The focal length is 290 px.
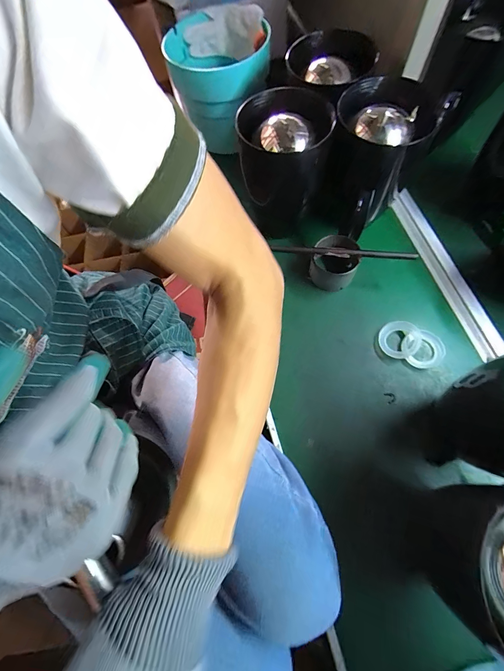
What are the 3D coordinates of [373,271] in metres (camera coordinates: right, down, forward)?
(0.201, -0.106, 0.486)

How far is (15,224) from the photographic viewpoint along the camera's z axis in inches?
6.05

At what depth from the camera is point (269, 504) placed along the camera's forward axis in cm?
27.4

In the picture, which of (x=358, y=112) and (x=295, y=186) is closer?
(x=358, y=112)

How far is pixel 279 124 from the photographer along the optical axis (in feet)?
1.350

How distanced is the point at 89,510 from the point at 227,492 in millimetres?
90

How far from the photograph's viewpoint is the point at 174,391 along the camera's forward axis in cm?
35.1

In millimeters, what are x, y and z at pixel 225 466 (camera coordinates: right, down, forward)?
(-19, 92, 205)

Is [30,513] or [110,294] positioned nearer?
[30,513]

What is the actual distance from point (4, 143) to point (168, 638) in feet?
0.875

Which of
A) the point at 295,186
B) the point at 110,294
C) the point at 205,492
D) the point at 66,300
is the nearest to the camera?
the point at 205,492

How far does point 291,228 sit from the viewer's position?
55.2 centimetres

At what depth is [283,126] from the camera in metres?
0.407

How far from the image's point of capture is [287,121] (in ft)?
1.333

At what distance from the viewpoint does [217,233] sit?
0.674 ft

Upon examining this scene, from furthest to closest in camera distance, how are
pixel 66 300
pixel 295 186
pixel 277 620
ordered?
pixel 295 186 > pixel 66 300 > pixel 277 620

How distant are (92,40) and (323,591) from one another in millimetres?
396

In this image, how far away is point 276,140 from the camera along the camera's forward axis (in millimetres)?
418

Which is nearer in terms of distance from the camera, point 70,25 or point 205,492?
point 70,25

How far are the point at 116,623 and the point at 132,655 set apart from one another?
0.018 meters

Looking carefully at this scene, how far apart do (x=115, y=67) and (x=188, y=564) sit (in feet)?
0.900

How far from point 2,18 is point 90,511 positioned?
0.208 meters

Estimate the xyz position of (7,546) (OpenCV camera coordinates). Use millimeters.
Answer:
(-109, 95, 131)
